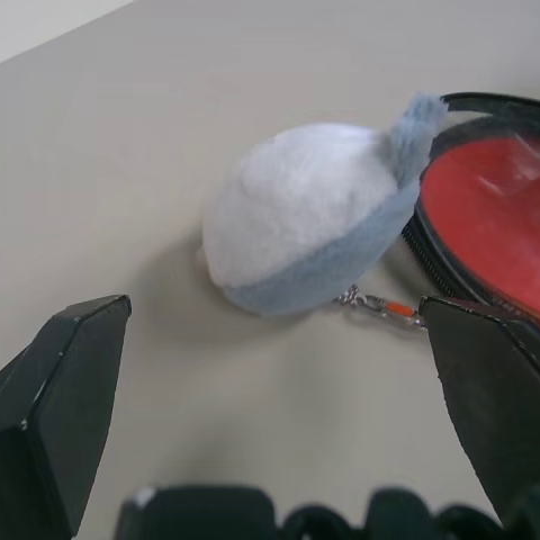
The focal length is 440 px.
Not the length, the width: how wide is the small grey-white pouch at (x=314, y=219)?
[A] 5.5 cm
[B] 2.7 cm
A
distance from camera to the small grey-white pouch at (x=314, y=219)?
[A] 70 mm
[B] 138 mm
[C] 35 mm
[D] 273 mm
B
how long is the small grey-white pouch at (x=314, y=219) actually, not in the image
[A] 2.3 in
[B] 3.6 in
B
